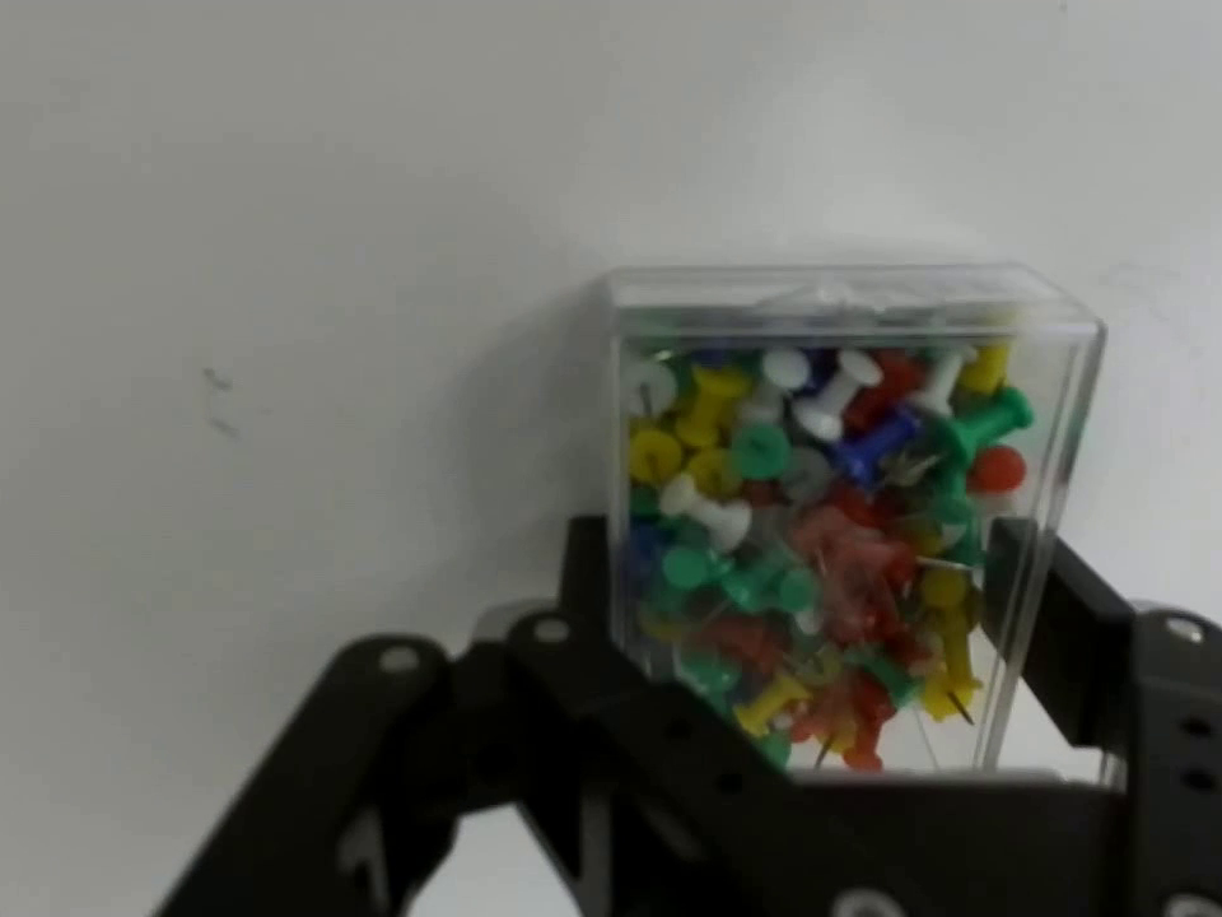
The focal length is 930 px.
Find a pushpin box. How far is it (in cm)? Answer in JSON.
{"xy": [849, 405], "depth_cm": 13.6}
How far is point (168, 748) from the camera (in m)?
0.189
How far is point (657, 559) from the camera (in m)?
0.144
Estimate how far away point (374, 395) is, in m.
0.154
